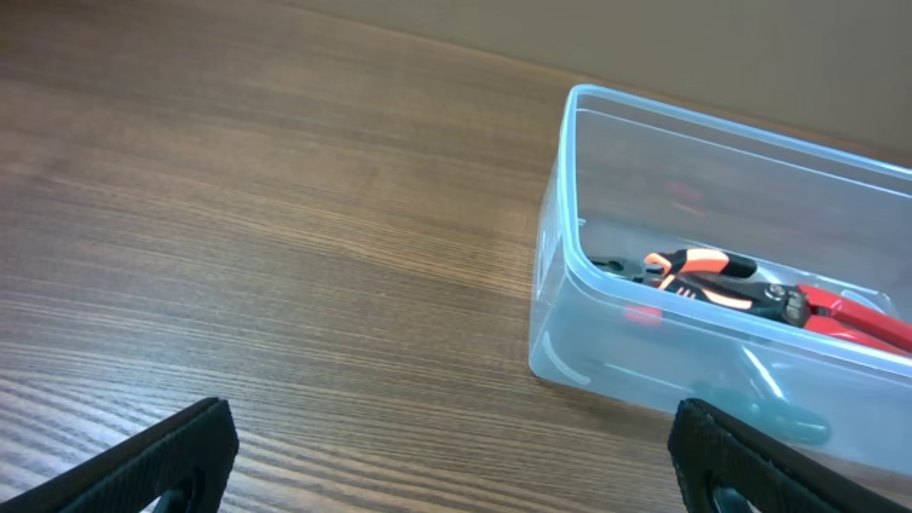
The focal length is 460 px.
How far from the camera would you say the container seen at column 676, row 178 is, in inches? 13.8 inches
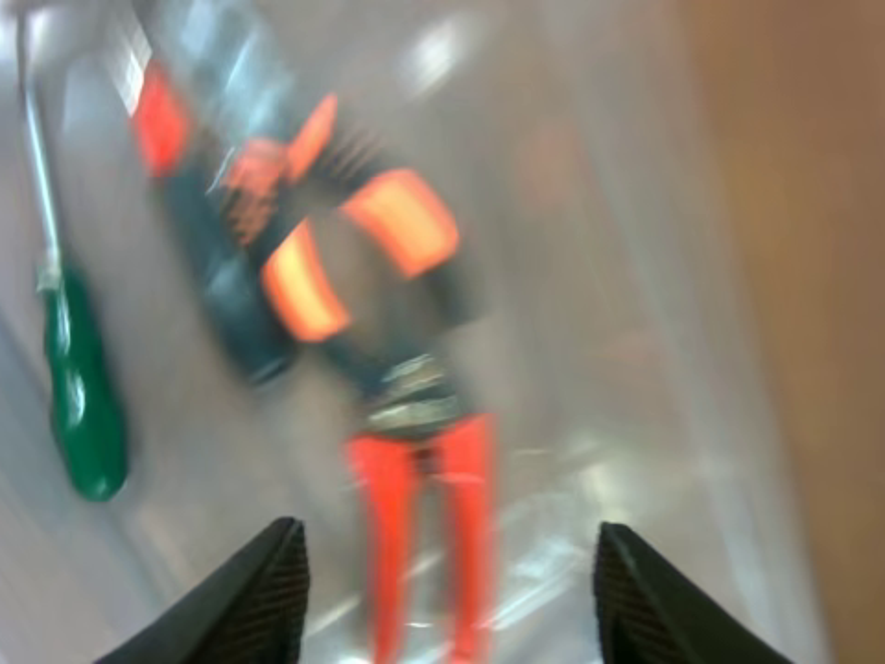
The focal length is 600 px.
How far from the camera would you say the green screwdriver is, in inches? 7.2 inches
